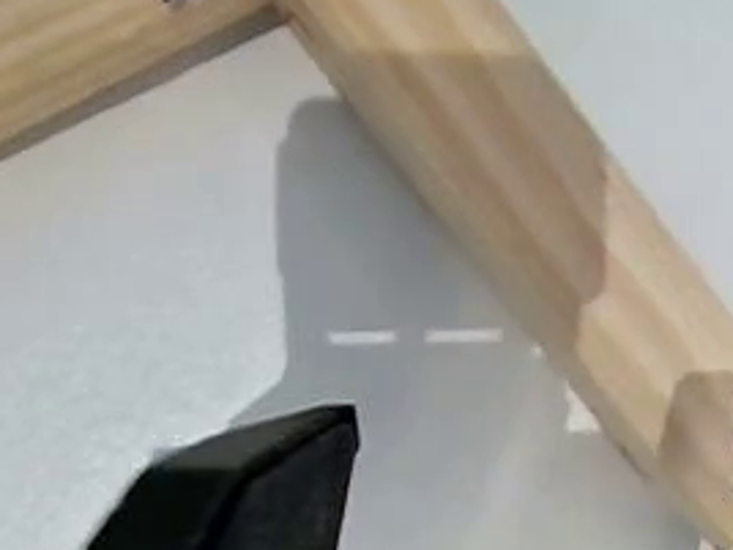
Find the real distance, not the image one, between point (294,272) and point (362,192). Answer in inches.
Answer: Approx. 0.7 inches.
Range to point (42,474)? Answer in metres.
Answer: Approx. 0.140 metres.
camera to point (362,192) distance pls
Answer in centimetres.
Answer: Approx. 14.5 centimetres.
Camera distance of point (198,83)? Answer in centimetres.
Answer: Approx. 14.8 centimetres.
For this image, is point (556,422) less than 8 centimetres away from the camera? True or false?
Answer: False.
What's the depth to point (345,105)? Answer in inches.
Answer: Approx. 5.8 inches.
